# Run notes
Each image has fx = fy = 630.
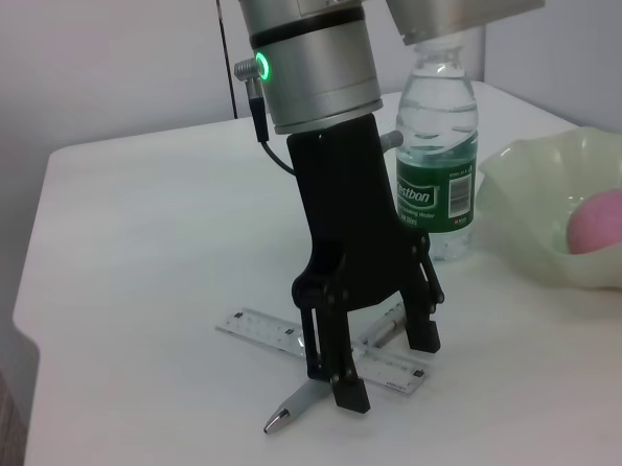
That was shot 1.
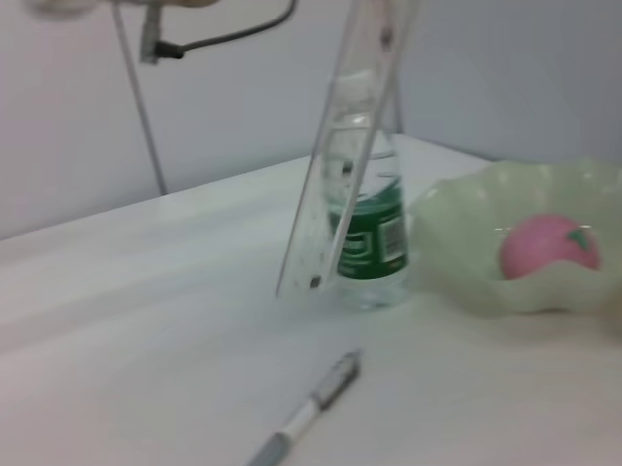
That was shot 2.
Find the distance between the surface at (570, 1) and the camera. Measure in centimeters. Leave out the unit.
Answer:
59.8
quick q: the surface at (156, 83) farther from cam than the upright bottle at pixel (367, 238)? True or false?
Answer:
true
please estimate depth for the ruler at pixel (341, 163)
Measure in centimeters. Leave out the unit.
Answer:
45.1
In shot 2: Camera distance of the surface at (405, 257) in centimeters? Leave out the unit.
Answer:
48.3
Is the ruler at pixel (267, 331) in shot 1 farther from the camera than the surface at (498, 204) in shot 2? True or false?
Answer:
false
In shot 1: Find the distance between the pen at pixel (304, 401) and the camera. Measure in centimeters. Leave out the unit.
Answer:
36.2
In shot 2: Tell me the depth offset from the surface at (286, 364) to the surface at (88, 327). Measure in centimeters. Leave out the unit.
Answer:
9.6
